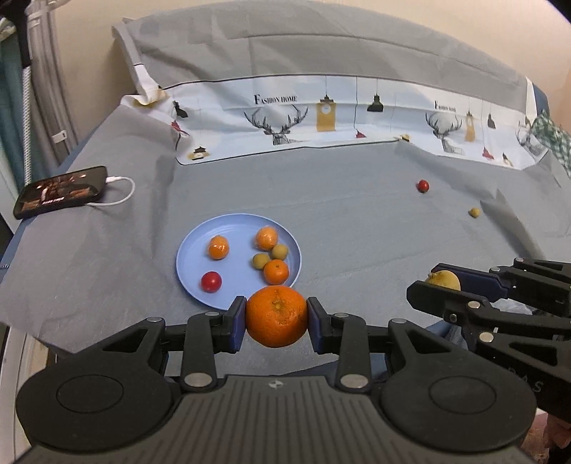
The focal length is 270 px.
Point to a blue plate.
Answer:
(188,257)

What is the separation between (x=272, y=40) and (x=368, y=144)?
0.42 meters

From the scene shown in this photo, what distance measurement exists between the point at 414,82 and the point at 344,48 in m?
0.27

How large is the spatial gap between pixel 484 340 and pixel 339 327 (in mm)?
65

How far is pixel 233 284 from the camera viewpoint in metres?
0.41

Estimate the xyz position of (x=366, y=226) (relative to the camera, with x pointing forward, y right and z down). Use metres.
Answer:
(0.519, 0.179, -0.026)

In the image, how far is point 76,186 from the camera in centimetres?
30.0

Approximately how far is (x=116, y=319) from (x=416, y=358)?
30.7 centimetres

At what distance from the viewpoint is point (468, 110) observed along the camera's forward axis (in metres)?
0.76

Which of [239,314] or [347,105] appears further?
[347,105]

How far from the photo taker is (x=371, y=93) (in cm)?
71.4

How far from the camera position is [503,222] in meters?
0.52

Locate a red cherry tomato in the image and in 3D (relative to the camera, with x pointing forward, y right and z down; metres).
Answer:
(211, 282), at (0.382, -0.100, 0.064)

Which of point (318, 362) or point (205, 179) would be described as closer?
point (318, 362)

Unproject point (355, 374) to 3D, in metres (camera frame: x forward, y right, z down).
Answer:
(0.062, 0.021, 0.036)

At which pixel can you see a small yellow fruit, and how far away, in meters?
(474,212), 0.556 meters

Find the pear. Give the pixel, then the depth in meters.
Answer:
[443, 280], 0.142 meters

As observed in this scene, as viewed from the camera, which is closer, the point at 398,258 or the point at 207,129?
the point at 398,258

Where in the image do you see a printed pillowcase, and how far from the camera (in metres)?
(321,117), 0.759 metres

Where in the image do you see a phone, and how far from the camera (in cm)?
(61,191), 28.8 cm

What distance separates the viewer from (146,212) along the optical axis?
410 millimetres

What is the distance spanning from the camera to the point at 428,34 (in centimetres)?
60.0

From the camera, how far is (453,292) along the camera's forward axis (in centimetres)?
12.3
